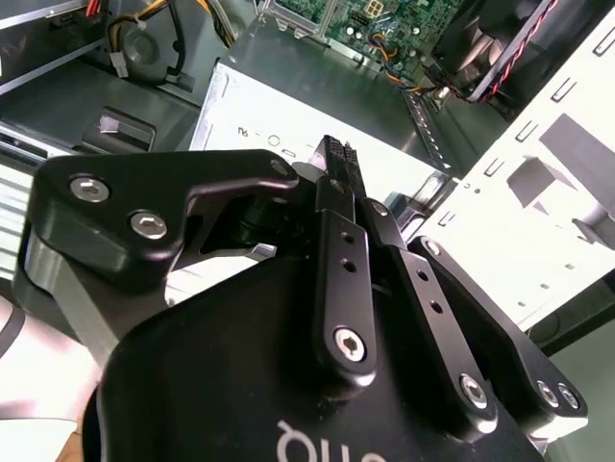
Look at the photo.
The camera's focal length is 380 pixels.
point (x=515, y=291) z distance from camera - 49.7 cm
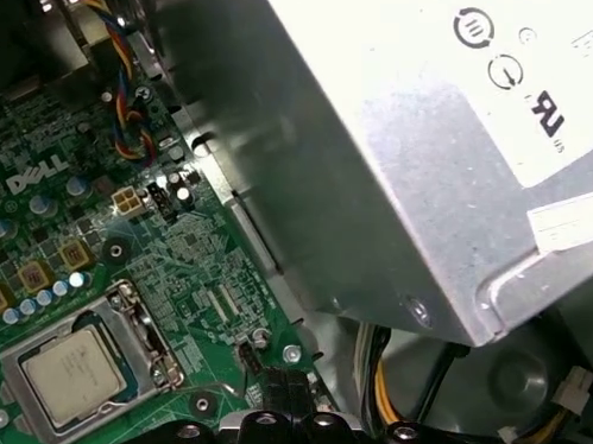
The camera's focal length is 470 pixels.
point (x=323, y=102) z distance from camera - 7.2 cm
